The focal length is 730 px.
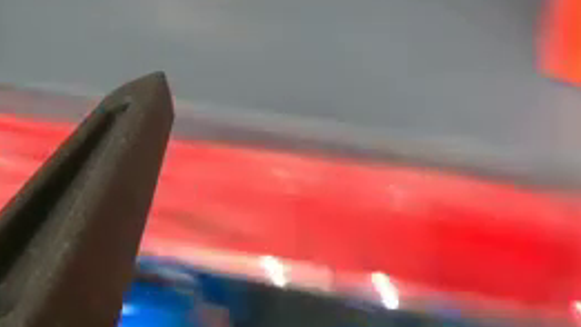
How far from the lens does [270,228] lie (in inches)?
9.03

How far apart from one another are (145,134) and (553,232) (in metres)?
0.133

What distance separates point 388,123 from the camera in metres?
0.220

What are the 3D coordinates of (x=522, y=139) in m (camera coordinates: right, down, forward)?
(0.069, -0.007, 0.210)

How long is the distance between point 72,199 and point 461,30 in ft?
0.561

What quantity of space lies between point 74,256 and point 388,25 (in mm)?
173

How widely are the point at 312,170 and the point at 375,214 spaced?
23 millimetres

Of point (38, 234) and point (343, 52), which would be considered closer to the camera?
point (38, 234)

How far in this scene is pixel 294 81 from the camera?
23.3 centimetres

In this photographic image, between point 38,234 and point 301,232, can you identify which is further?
point 301,232

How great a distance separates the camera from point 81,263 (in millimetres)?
93

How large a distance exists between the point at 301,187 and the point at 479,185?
0.171 ft

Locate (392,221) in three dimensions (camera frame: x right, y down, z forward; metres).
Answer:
(0.030, 0.017, 0.215)

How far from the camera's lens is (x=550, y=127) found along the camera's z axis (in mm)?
211

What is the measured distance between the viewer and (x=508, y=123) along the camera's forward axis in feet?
0.703

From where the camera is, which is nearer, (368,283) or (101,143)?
(101,143)

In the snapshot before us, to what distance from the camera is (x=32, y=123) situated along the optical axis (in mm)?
235

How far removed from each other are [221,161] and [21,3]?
0.337 ft

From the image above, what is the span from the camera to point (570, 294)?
21.3cm

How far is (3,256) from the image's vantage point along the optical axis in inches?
3.55

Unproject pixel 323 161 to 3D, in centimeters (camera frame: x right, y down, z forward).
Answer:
(1.0, -0.1, 21.9)
